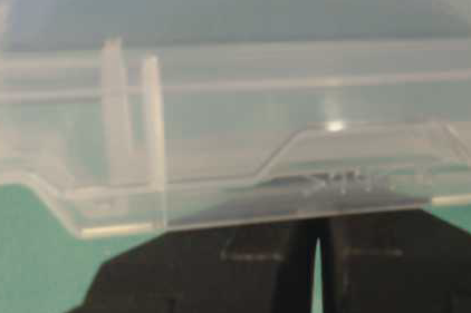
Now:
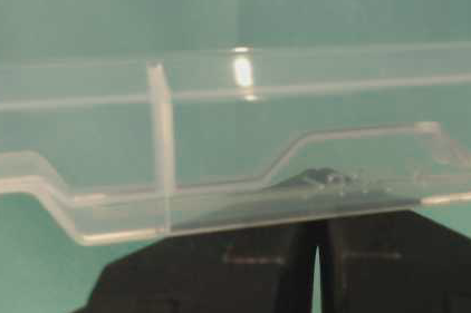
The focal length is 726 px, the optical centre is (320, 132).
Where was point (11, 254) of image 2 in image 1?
out of view
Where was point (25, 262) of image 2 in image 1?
out of view
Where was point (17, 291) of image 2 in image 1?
out of view
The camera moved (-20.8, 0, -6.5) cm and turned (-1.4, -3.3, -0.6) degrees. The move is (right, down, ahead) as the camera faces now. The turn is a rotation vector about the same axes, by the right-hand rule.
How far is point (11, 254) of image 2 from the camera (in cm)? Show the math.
In image 1: out of view, so can't triangulate
Depth by eye ≈ 32.4 cm
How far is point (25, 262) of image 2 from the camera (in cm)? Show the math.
In image 1: out of view, so can't triangulate
Depth by eye ≈ 32.6 cm
